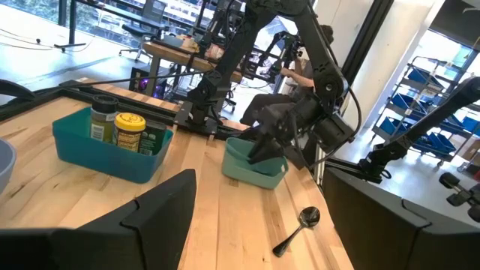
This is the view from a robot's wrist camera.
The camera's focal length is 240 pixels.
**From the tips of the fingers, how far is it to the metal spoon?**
437 mm

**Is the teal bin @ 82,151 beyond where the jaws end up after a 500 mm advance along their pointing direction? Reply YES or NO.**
NO

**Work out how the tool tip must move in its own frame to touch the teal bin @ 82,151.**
left 286 mm, down 109 mm, forward 286 mm

